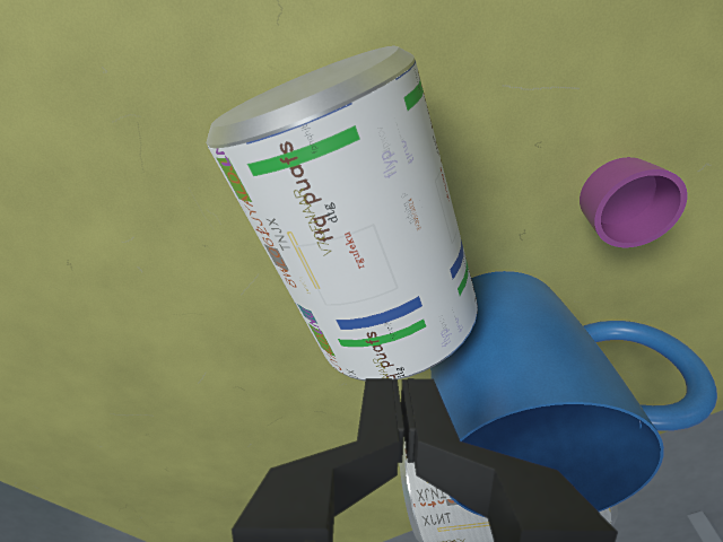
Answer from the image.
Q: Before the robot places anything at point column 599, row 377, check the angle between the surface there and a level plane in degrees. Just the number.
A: 89
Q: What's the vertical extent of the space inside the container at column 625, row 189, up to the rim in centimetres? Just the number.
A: 1.6
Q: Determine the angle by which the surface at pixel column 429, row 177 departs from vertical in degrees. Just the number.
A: 31
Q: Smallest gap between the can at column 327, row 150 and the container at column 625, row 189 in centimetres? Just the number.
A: 5.9
